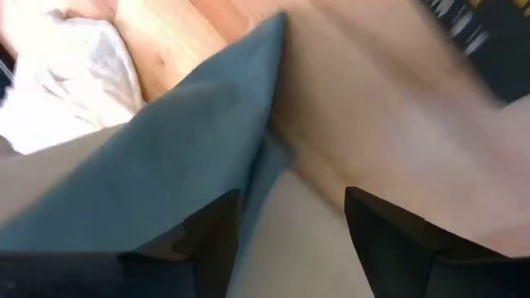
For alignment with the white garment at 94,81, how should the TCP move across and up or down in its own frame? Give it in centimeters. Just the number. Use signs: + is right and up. -22.0, 2.6
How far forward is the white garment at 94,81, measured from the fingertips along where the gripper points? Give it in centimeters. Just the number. 23.5
